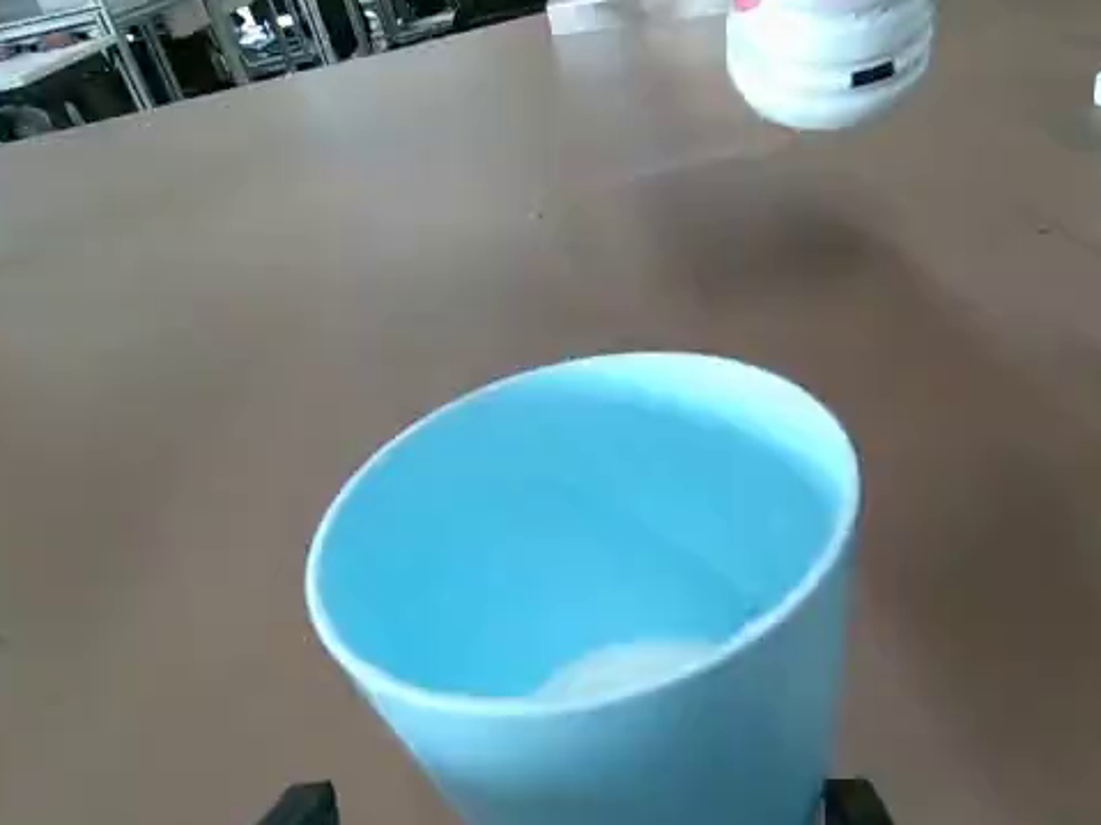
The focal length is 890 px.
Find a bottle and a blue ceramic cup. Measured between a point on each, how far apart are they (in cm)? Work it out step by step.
Bottle: pixel (830, 26), depth ≈ 25.1 cm
Blue ceramic cup: pixel (580, 577), depth ≈ 16.6 cm
Offset in the image plane ≈ 16.1 cm
Depth offset = 25.1 - 16.6 = 8.5 cm
Straight-line distance = √(offset in the image plane² + depth offset²) = √(16.1² + 8.5²) = 18.2 cm
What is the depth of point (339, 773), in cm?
19.8
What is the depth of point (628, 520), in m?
0.162
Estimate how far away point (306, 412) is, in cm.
34.3
